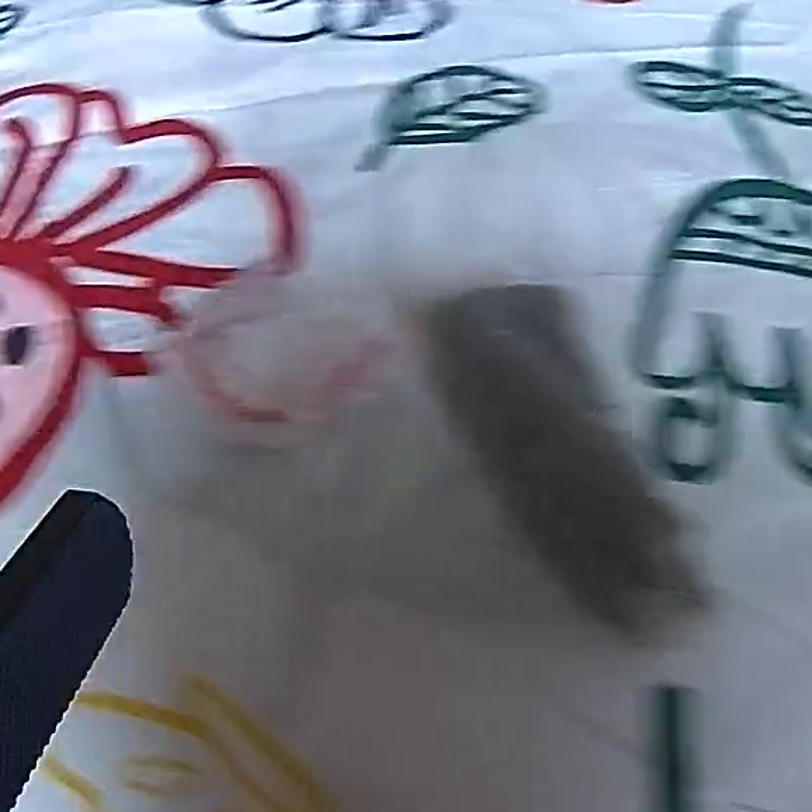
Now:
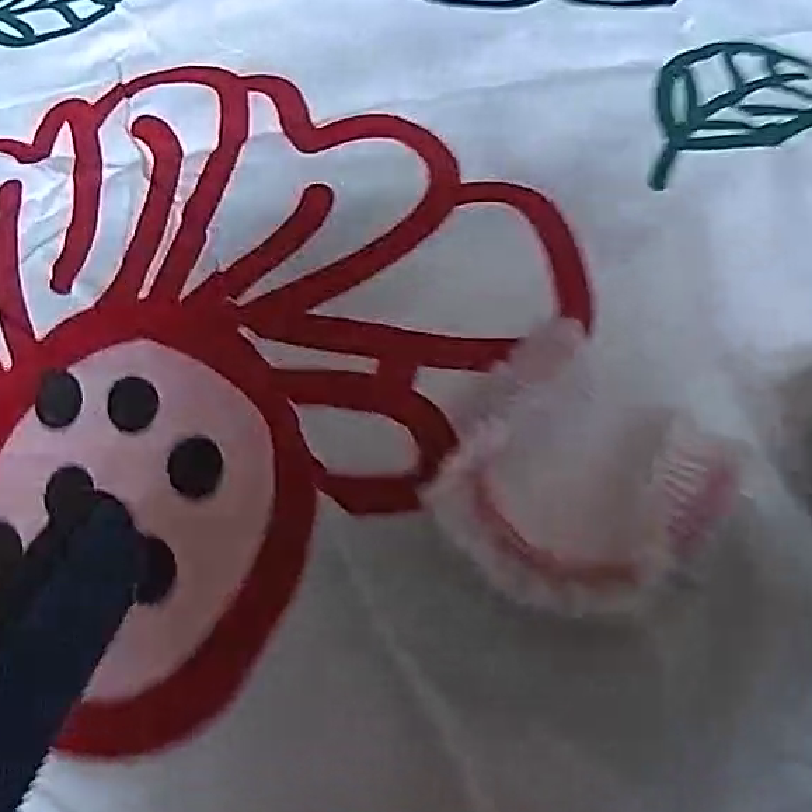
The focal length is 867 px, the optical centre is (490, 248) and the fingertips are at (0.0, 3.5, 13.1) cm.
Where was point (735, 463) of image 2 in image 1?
[384, 355]
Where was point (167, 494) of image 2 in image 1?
out of view
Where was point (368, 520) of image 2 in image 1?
[125, 379]
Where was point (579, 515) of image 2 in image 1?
[262, 381]
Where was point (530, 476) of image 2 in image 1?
[234, 356]
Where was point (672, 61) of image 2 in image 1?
[406, 80]
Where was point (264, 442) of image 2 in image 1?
[64, 330]
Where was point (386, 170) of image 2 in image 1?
[173, 157]
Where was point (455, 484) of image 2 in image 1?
[184, 358]
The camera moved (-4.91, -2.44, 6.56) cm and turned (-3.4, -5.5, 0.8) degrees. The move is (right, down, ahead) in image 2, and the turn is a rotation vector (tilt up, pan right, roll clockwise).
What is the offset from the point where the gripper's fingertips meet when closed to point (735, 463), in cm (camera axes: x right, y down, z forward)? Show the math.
Match in image 1: (384, 355)
Lens distortion: significant, but it mostly cancels in the depth
Corrected for the turn = (384, 355) rotated by (3.4, 5.5, -0.8) degrees = (469, 303)
Disparity in x = 469 - 735 = -266 px
Pixels from centre = 469 - 490 = -21 px
Depth = (focal length × move right - pixels from centre × move ahead) / disparity = (867 × (-4.91) - (-21) × 6.56) / (-266) = (-4256.97 - (-137.76)) / (-266) = -4119.21 / (-266) = 15.5 cm
Right of the camera ≈ 4.6 cm
Down from the camera ≈ 4.1 cm
Offset = (right, down, depth) - fingertips = (4.6, 4.1, 15.5) - (0.0, 3.5, 13.1) = (4.6, 0.6, 2.4) cm
Between the fingers? no
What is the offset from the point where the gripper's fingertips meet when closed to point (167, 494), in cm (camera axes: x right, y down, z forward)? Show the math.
Match in image 1: out of view, so can't triangulate
Depth by eye ≈ 14.0 cm
Right of the camera ≈ -5.7 cm
Down from the camera ≈ 4.3 cm
Offset = (right, down, depth) - fingertips = (-5.7, 4.3, 14.0) - (0.0, 3.5, 13.1) = (-5.7, 0.8, 0.9) cm
Between the fingers? no
